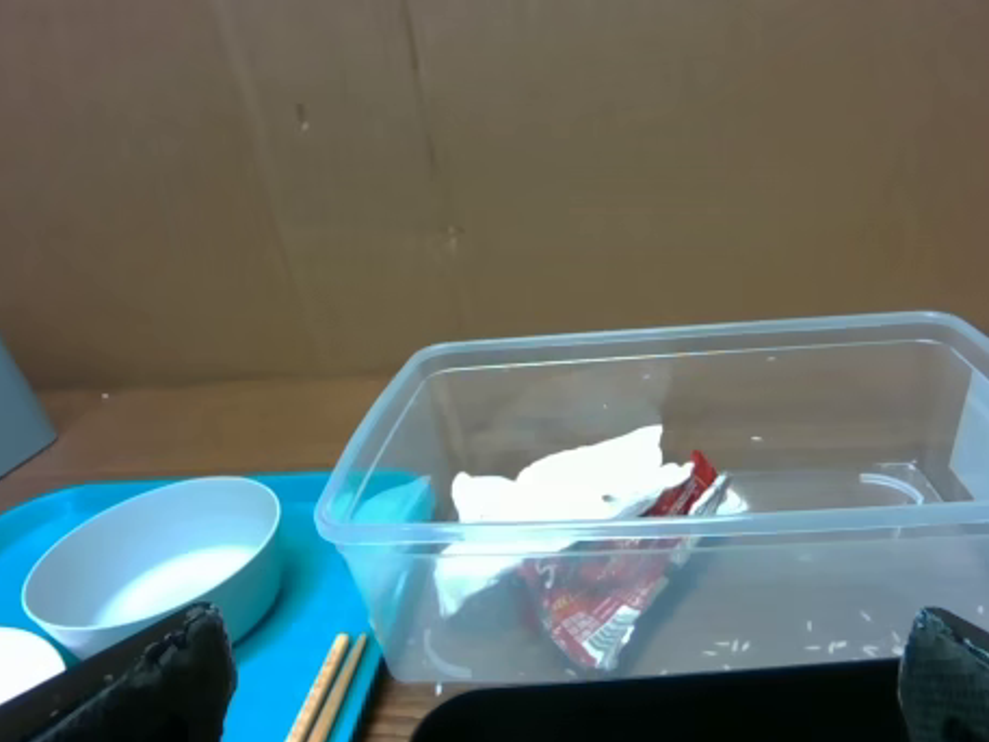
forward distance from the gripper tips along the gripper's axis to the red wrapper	15 cm.
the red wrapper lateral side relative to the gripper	Right.
